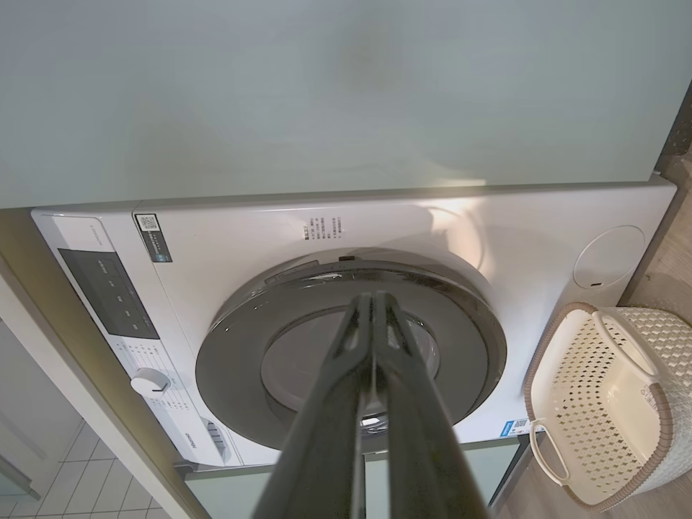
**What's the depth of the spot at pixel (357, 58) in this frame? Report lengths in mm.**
329 mm

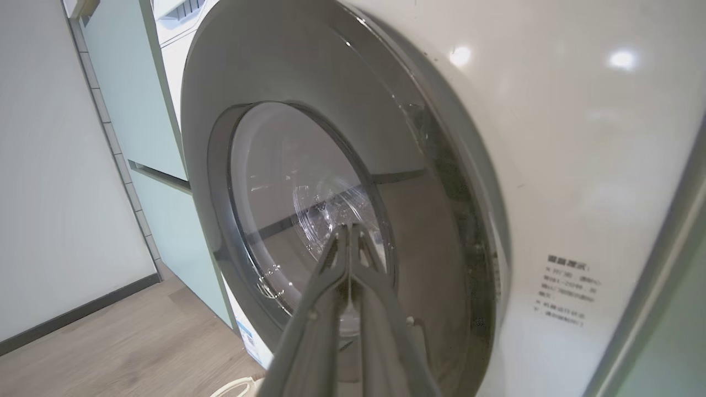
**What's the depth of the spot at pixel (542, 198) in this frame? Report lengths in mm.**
137 mm

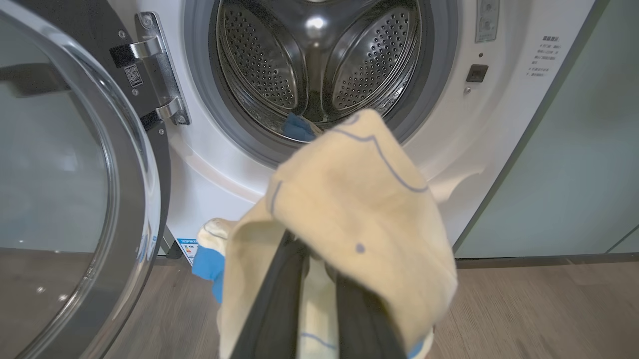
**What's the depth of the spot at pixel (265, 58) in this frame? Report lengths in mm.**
623 mm

